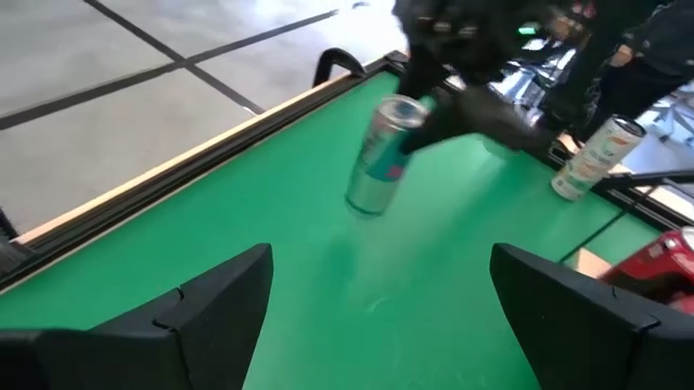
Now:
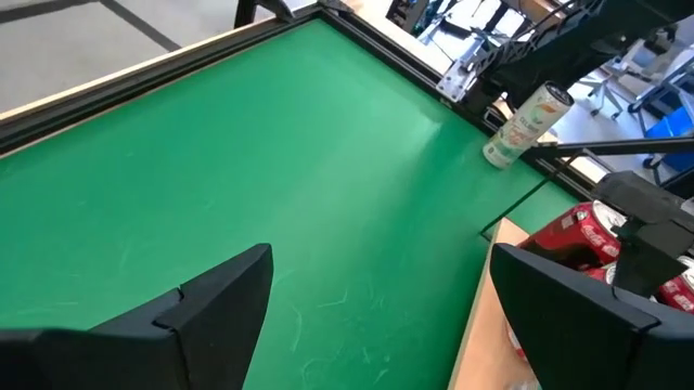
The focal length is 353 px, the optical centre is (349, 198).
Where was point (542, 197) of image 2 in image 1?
[622, 229]
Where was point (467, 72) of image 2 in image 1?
[527, 108]
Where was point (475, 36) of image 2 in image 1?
[523, 70]
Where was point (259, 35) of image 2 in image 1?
[336, 90]
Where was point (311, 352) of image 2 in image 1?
[408, 374]
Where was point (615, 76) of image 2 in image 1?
[684, 98]
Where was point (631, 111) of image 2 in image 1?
out of view
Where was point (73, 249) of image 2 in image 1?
hidden
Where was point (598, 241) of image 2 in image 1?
[692, 268]
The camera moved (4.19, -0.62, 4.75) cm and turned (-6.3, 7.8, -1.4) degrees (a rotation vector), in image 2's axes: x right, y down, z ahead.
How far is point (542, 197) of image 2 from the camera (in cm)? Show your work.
Match in image 1: (622, 229)
Lens distortion: small
Corrected for the turn = (622, 229) rotated by (6.3, -7.8, 1.4) degrees = (551, 195)
Parallax in x = 551 - 542 = 9 px, too small to triangulate
Depth by eye: about 64.4 cm
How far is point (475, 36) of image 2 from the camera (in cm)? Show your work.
Match in image 1: (523, 70)
Lens distortion: small
Corrected for the turn = (523, 70) rotated by (6.3, -7.8, 1.4) degrees = (476, 37)
Parallax in x = 476 - 475 = 1 px, too small to triangulate
Depth by eye: about 303.0 cm
